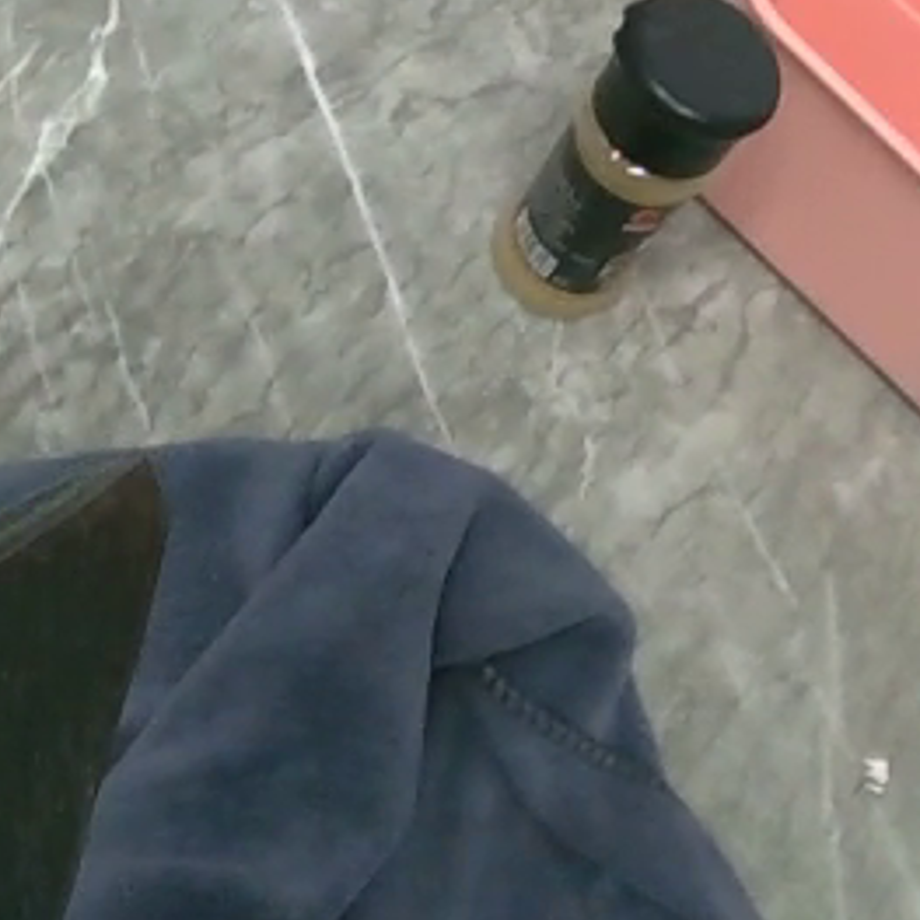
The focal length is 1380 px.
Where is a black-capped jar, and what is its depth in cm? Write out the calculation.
Pixel: (690, 78)
Endpoints: (572, 122), (695, 195)
Size in pixels = sqrt((695 - 572)**2 + (195 - 122)**2) = 143 px
True size ~ 3.5 cm
Distance = focal length * true size / size in pixels = 1380 * 3.5 / 143 = 33.8 cm
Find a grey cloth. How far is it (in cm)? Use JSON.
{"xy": [404, 911], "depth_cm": 30.4}
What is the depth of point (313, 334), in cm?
36.5
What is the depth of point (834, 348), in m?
0.430
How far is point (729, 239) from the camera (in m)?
0.431
